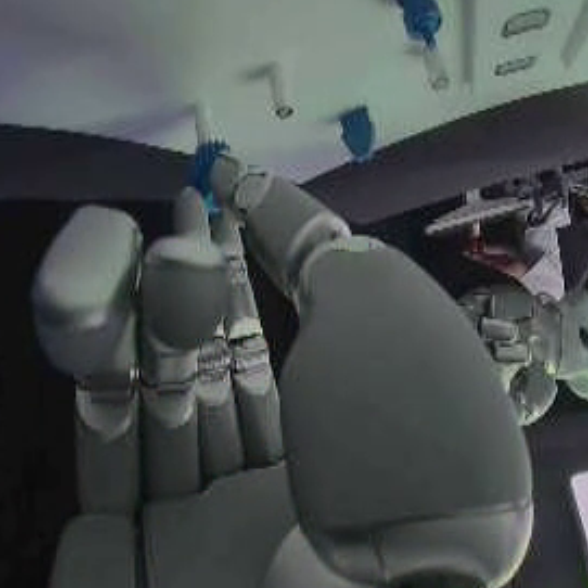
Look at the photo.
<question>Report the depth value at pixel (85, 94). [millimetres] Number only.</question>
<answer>89</answer>
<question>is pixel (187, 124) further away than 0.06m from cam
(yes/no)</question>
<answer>yes</answer>
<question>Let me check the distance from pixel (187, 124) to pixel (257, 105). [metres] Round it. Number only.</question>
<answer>0.04</answer>
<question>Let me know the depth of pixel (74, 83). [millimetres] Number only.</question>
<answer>81</answer>
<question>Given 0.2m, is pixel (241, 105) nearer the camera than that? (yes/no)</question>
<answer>yes</answer>
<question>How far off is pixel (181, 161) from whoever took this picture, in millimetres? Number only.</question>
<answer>189</answer>
